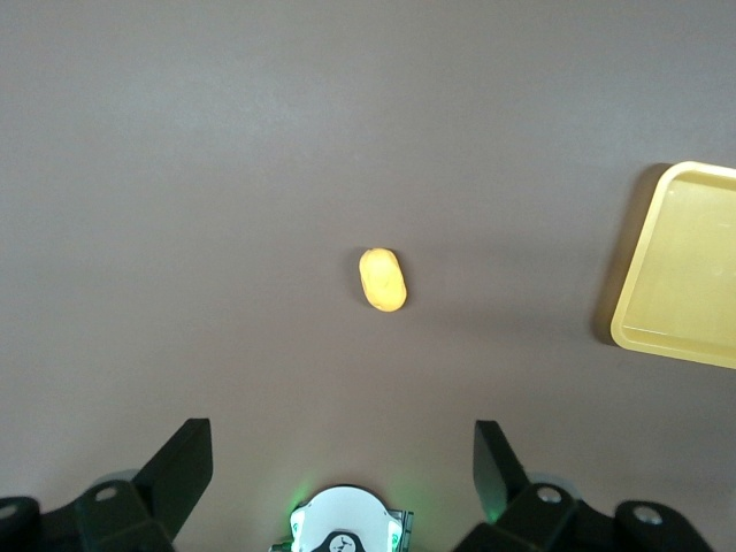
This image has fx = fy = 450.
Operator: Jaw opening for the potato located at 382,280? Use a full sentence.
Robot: The physical width of the potato located at 382,280 comes out to 54 millimetres.
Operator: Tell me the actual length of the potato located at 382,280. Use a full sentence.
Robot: From one end to the other, the potato located at 382,280 is roughly 87 millimetres.
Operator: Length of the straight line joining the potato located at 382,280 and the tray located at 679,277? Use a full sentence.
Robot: Measured in 3D, the distance from the potato located at 382,280 to the tray located at 679,277 is 415 millimetres.
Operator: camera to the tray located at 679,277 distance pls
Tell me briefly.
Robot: The tray located at 679,277 sits 613 millimetres from the camera.
